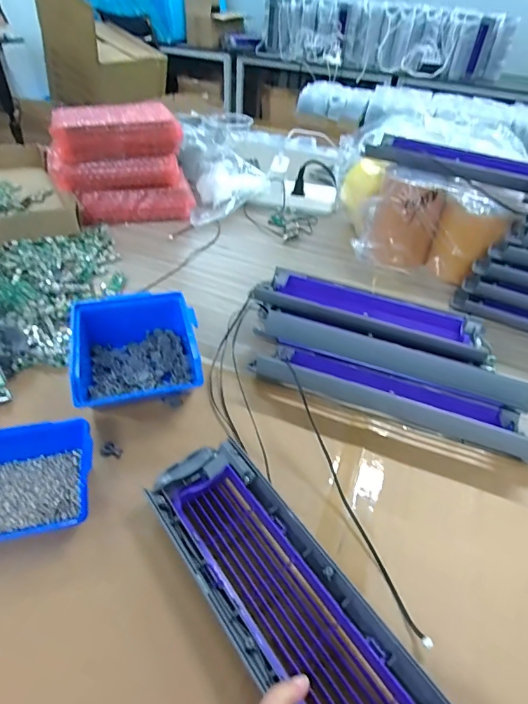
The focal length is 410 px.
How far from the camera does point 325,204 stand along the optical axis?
0.823m

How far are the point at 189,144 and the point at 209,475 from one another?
2.421 ft

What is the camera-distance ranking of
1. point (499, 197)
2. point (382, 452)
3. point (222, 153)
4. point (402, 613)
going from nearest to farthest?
point (402, 613) → point (382, 452) → point (499, 197) → point (222, 153)

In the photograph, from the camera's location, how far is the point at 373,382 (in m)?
0.478

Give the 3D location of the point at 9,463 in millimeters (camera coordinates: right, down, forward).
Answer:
(-213, 93, 345)

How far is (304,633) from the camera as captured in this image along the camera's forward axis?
0.918 ft

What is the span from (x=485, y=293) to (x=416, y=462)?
0.297 meters

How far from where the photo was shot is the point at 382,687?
257 mm

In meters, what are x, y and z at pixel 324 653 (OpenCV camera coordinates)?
(0.040, 0.198, 0.271)

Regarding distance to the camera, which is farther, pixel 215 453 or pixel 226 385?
pixel 226 385

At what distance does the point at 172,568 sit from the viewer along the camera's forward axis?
317 millimetres

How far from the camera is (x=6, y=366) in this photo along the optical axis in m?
0.434

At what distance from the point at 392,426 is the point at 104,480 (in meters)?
0.278

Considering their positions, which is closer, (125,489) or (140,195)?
(125,489)

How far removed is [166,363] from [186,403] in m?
0.055

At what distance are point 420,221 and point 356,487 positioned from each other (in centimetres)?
43.7

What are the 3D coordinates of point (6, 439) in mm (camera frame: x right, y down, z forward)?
(-205, 70, 330)

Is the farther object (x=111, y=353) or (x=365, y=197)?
(x=365, y=197)

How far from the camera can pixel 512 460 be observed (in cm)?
39.3

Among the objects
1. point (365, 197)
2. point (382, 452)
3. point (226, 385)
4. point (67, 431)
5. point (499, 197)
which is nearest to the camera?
point (67, 431)

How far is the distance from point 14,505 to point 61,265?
1.286ft

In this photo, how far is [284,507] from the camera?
32.3 centimetres

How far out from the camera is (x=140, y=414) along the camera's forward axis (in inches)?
16.27
